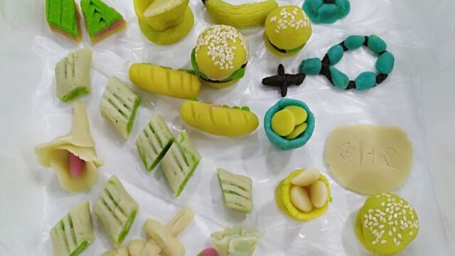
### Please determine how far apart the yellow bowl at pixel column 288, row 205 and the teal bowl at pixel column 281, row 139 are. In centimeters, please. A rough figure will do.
3 cm or so.

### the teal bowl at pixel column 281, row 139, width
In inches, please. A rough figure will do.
Somewhere near 1 in.

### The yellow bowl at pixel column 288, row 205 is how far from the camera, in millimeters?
Maybe 432 mm.

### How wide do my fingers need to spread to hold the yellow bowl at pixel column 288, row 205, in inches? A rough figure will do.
Maybe 1 in.

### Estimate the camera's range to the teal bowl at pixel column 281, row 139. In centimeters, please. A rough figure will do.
Looks like 44 cm.

